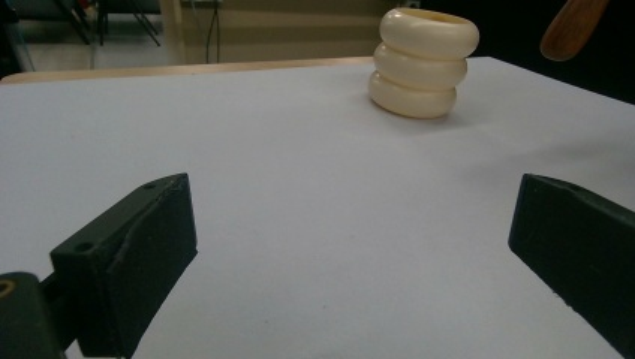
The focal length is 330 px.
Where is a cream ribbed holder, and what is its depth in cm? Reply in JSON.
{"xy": [429, 38], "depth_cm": 31.6}
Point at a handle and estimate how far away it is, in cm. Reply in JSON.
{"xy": [574, 24], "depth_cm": 25.3}
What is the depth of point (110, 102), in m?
0.32
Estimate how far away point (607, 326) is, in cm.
6.9
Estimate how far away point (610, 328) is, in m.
0.07
